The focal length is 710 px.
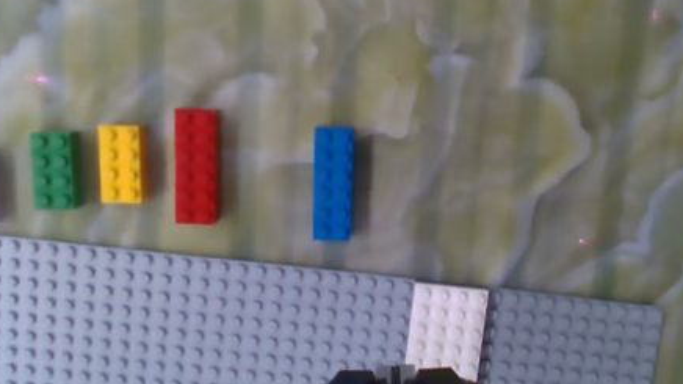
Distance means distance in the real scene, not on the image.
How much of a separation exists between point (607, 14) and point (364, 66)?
0.342ft

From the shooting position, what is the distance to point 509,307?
12.16 inches

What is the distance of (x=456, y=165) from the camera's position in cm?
30.2

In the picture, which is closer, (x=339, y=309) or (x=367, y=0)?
(x=367, y=0)

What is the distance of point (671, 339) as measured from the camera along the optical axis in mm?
309

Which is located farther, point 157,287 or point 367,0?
point 157,287

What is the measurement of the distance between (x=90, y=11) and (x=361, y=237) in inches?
5.72

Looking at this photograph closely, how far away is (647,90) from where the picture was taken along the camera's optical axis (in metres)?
0.29

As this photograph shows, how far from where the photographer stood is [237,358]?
319mm

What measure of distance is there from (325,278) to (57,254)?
11.4 centimetres

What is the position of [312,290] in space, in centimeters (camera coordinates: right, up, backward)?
(-1.2, -4.3, -31.2)

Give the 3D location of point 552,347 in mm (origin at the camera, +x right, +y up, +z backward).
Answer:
(94, -70, -311)

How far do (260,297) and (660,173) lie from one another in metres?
0.18

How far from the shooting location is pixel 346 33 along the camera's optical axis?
0.30 m

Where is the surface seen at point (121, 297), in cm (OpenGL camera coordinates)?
(-9.4, -4.5, -31.8)

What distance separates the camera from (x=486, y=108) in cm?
29.7

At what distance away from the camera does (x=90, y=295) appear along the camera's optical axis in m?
0.32

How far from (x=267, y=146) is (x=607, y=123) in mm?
146

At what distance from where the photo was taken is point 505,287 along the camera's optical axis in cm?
30.9

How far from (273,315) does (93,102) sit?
0.386 ft
